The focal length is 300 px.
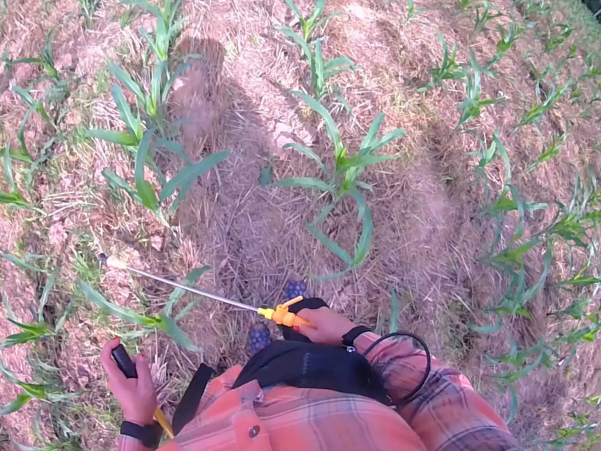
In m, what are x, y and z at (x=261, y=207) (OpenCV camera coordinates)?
(-0.163, -0.077, 1.253)

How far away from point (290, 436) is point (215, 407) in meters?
0.14

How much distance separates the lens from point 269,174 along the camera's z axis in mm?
1287

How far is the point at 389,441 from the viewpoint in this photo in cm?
18.9

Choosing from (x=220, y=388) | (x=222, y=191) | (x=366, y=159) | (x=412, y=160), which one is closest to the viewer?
(x=220, y=388)

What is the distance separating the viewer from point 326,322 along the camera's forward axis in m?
0.53

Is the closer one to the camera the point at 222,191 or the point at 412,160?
the point at 222,191

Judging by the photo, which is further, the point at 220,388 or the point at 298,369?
the point at 220,388

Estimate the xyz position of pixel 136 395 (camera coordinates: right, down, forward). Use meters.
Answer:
(-0.222, 0.230, 0.312)

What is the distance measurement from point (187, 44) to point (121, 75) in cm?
41.6

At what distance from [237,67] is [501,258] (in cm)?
165.4

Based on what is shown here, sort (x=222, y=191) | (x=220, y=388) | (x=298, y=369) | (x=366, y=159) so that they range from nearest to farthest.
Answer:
(x=298, y=369), (x=220, y=388), (x=366, y=159), (x=222, y=191)

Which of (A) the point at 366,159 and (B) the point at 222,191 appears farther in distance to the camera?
(B) the point at 222,191

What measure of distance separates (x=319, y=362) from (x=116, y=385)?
288mm

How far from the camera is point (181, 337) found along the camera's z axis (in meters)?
0.77

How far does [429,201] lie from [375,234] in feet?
1.12

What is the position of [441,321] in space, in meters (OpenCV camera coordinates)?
(0.650, 0.416, 1.194)

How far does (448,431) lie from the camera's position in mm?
211

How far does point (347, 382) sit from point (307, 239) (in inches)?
35.81

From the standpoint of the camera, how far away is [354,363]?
366mm

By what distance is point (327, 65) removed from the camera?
3.894ft

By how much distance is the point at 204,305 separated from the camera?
44.35 inches

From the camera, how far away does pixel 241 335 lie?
1.12 m
